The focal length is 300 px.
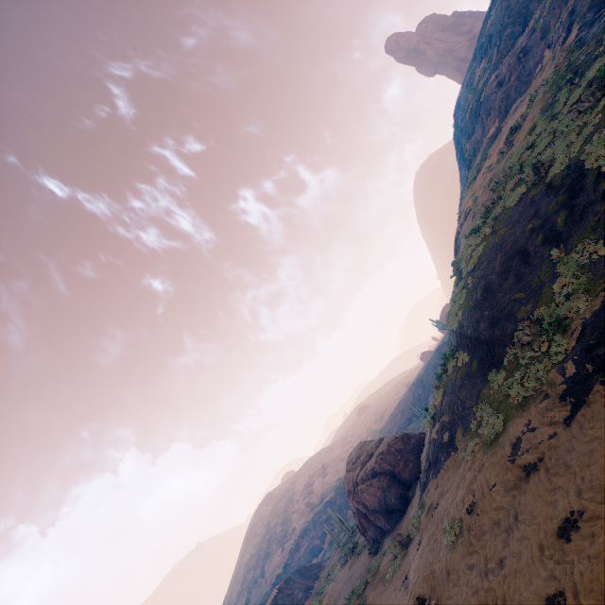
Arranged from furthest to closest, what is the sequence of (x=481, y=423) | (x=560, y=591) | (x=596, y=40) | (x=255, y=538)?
(x=255, y=538), (x=596, y=40), (x=481, y=423), (x=560, y=591)

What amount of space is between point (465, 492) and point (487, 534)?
2.05 metres

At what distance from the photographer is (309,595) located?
33.1 m

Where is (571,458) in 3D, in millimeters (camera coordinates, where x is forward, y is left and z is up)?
(7188, -6390, -3717)

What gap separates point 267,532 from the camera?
7069 centimetres

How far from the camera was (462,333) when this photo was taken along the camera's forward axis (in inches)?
603

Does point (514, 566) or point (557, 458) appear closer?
point (514, 566)

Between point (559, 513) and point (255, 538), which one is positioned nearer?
point (559, 513)

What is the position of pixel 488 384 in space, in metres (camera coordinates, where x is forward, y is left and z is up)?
(12.77, -7.84, -3.45)

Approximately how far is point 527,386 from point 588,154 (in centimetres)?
905

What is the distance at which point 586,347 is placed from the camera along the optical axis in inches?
327

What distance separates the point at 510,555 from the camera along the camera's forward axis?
23.2ft

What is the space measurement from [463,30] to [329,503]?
115 metres

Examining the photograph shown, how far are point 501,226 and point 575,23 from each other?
21408 millimetres

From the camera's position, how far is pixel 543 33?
27156mm

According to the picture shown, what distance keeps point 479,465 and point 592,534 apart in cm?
495

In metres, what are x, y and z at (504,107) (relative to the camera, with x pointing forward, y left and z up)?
(30.34, -20.24, 19.58)

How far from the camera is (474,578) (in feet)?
25.6

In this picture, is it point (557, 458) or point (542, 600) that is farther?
point (557, 458)

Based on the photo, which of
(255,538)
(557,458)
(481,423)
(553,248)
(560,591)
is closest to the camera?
(560,591)

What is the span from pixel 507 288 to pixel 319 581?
3940 cm

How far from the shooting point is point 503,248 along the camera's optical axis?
14.3 meters

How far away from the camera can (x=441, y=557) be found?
9711 mm
